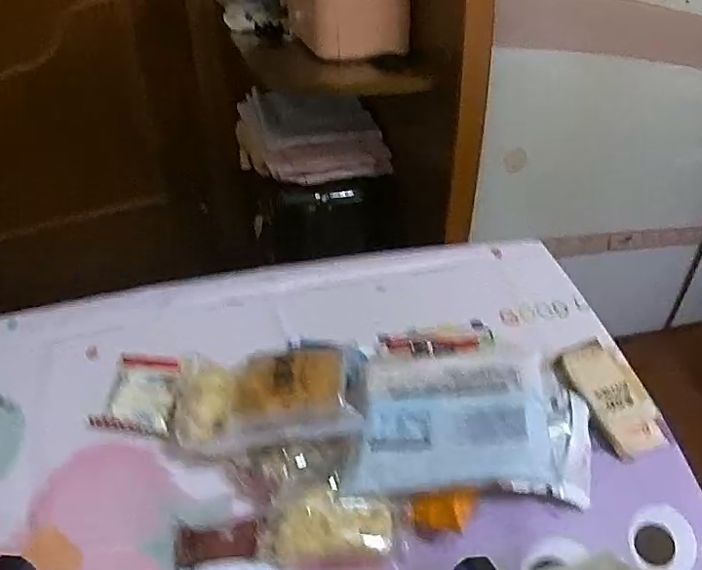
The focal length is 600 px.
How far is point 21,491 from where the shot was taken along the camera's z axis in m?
0.41

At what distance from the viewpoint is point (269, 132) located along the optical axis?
1284mm

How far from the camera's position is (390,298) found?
60.4cm

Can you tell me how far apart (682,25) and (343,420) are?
1.08m

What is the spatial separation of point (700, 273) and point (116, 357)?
1521mm

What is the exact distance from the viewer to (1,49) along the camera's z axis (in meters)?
1.21

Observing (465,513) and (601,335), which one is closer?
(465,513)

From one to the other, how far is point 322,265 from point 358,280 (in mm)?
45

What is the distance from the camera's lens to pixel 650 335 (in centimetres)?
158.7

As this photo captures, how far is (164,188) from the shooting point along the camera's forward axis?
63.17 inches

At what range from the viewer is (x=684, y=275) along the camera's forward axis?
1455 mm

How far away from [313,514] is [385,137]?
3.393 ft

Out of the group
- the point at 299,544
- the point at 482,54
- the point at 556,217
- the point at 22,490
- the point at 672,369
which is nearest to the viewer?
the point at 299,544

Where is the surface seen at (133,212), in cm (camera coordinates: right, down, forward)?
(-60.5, -22.0, 162.1)

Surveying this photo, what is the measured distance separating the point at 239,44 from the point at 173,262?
814 mm

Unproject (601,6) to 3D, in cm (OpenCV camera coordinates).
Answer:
(45.4, -50.5, 91.6)

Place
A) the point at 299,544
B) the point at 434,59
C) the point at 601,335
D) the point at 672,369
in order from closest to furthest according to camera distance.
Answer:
the point at 299,544 → the point at 601,335 → the point at 434,59 → the point at 672,369

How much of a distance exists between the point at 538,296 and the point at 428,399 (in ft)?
0.82

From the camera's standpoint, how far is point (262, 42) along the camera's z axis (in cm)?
114.4

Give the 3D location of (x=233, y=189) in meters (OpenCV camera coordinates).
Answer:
(-0.315, -0.269, 1.630)

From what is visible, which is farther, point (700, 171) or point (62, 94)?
point (62, 94)

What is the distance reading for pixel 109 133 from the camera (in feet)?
4.76

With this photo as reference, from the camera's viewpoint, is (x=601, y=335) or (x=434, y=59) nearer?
(x=601, y=335)
